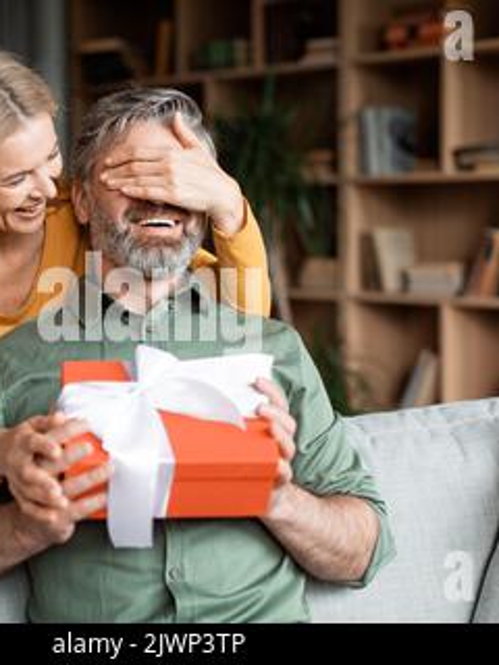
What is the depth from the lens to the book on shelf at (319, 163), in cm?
431.2
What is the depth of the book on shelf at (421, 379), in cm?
419.1
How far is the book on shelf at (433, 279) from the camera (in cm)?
408.6
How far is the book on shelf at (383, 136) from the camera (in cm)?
414.5
